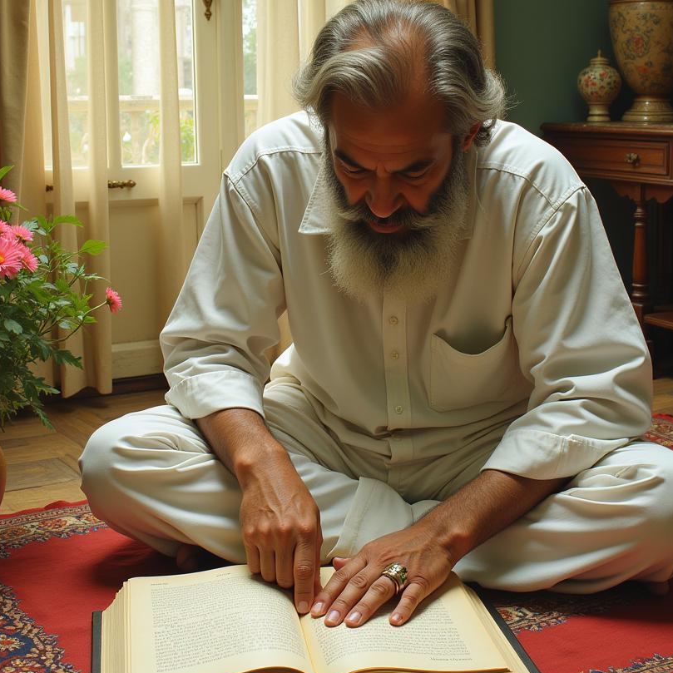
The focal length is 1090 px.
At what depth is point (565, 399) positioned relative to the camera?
1799 mm

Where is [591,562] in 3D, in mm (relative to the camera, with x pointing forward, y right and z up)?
(1749, 404, -359)

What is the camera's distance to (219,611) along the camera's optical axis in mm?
1504

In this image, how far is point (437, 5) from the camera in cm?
183

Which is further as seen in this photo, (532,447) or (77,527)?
(77,527)

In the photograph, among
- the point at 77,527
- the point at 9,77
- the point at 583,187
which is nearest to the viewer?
the point at 583,187

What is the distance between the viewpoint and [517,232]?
1876mm

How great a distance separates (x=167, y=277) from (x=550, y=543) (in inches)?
81.2

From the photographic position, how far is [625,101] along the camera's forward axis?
4272 millimetres

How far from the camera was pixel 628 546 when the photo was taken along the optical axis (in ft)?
5.69

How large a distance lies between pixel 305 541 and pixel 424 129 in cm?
65

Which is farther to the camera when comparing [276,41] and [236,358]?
[276,41]

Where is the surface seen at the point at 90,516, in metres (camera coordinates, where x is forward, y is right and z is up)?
(2.29, -0.52, -0.38)

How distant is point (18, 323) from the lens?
6.40ft

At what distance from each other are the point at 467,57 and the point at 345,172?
0.91ft

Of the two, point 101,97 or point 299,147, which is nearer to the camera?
point 299,147

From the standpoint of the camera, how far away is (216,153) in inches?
143

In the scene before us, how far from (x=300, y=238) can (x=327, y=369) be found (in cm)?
25

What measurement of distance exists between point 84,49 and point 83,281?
717 millimetres

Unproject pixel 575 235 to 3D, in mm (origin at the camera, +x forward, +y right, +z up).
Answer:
(1841, 400, 169)

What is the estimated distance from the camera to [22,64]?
10.2 ft

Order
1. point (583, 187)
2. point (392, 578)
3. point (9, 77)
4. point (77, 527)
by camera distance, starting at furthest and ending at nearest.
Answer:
point (9, 77) > point (77, 527) > point (583, 187) > point (392, 578)

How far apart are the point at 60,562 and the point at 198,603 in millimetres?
585
